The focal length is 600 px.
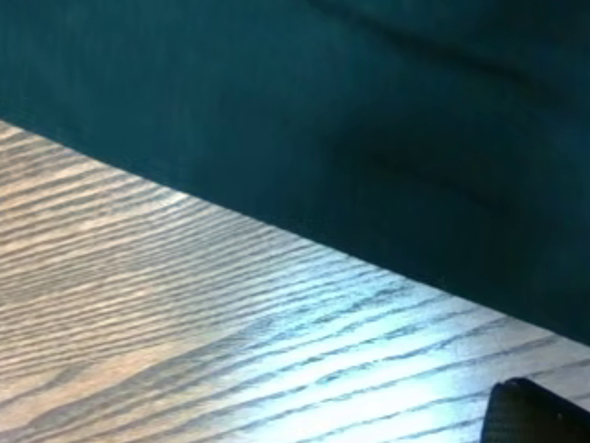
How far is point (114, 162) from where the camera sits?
194mm

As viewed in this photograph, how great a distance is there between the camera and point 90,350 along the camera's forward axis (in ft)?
0.736

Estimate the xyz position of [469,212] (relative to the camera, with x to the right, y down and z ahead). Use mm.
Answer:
(51, -3, 187)

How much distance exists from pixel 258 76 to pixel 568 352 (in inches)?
5.04

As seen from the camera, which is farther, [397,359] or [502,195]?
[397,359]

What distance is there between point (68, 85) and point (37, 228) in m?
0.057

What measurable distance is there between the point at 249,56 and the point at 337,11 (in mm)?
28

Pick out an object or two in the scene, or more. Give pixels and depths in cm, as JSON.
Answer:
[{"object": "wooden table", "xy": [173, 320], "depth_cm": 21.5}]

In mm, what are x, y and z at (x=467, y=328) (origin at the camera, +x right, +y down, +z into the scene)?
(54, 33, 201)

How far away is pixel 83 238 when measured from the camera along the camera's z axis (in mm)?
208

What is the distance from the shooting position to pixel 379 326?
0.672 feet

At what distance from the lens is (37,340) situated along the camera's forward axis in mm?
226

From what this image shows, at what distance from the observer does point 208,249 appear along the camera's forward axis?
8.00 inches

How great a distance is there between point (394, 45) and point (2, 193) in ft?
0.474

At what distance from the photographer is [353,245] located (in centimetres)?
19.4

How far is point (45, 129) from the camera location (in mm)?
191

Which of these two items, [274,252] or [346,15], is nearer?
[346,15]

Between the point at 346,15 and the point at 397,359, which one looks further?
the point at 397,359
